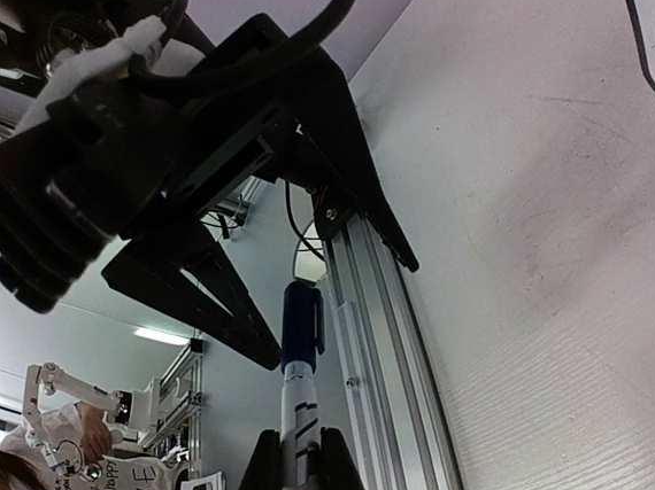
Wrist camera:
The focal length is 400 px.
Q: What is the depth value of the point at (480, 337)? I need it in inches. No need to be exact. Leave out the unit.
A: 11
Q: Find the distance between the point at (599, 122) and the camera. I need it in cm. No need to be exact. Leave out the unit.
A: 23
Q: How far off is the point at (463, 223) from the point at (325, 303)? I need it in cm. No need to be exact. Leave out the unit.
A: 19
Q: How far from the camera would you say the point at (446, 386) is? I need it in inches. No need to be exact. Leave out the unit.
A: 11
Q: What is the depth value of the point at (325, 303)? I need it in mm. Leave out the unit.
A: 437
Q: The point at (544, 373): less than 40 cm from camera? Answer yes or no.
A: Yes.
